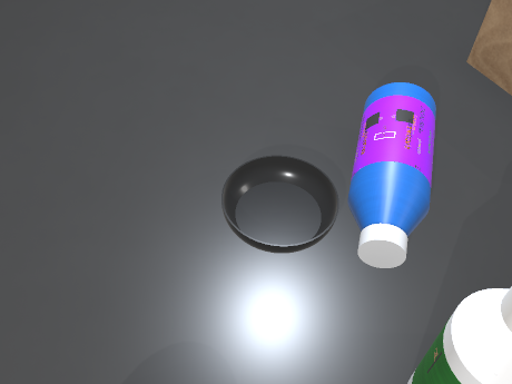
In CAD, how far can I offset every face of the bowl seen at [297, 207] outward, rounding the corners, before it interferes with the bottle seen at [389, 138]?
0.6 cm
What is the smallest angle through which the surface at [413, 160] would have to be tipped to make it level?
20°
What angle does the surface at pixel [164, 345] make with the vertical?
90°
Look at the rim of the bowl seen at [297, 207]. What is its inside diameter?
7.8 cm
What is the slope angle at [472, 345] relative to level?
58°
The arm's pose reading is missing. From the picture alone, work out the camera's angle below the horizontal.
50°
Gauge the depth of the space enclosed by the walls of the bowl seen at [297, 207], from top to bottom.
1.8 cm
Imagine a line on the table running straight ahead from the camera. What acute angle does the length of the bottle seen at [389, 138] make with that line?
10°
